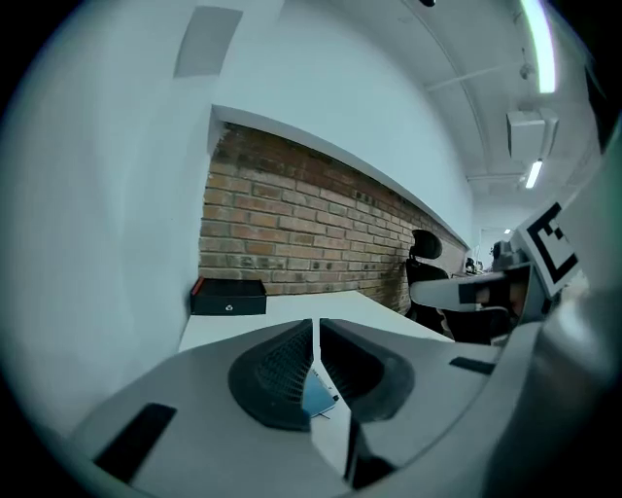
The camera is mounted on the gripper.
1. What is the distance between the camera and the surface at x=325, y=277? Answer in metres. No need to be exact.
0.76 metres
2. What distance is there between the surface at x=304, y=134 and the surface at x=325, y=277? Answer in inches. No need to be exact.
26 inches
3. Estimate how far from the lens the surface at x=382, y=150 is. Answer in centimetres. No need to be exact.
64 centimetres
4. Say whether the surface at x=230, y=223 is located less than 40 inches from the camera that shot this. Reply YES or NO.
YES
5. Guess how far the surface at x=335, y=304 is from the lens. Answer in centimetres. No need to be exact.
64 centimetres
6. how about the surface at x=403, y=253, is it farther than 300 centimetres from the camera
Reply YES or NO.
NO
